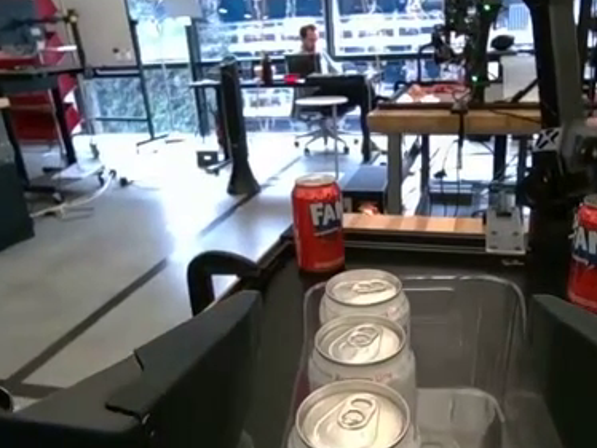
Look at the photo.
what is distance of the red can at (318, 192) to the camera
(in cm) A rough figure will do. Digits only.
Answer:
66
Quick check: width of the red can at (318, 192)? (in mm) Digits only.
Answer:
63
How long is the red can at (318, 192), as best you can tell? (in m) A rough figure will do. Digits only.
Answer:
0.13
